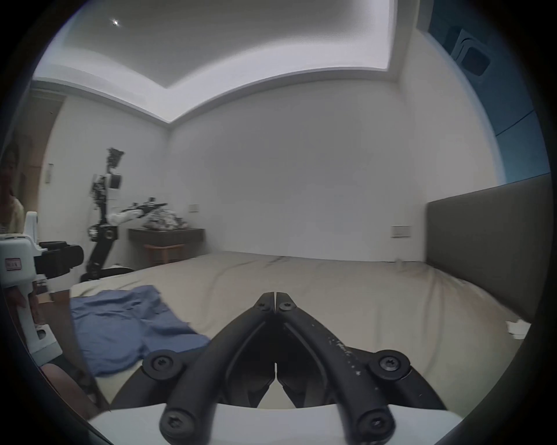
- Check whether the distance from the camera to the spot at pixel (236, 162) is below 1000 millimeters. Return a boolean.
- false
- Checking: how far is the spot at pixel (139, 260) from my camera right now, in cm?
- approximately 166.0 centimeters
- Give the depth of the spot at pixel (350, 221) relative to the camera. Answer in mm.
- approximately 1286 millimeters
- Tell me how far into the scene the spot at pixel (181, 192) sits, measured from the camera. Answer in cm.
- approximately 193.8 centimeters
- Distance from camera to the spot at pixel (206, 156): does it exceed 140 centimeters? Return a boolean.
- true
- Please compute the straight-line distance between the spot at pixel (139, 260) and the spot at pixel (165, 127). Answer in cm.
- approximately 208.0 centimeters
